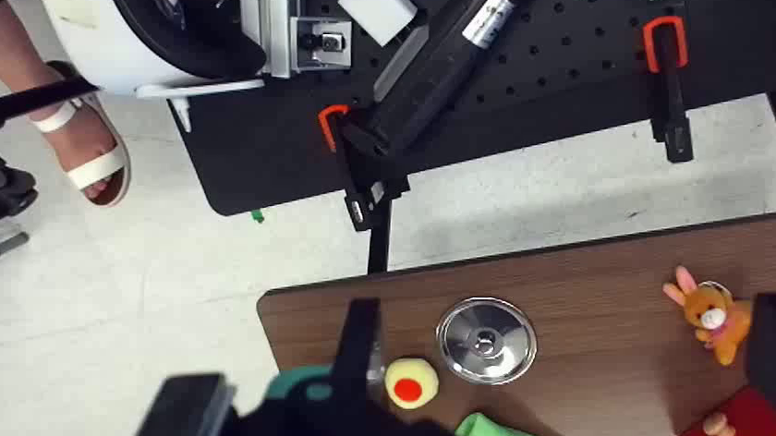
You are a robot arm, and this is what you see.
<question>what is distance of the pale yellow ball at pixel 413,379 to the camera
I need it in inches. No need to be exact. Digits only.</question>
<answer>26</answer>
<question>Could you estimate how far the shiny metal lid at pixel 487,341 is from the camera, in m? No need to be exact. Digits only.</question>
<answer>0.66</answer>
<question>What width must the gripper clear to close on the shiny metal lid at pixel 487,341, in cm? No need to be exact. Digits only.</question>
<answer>10</answer>
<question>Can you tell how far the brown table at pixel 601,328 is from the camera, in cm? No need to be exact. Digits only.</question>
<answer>64</answer>
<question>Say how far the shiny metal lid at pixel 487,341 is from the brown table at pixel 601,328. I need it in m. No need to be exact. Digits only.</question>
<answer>0.11</answer>
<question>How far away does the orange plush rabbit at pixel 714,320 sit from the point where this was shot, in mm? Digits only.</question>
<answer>586</answer>
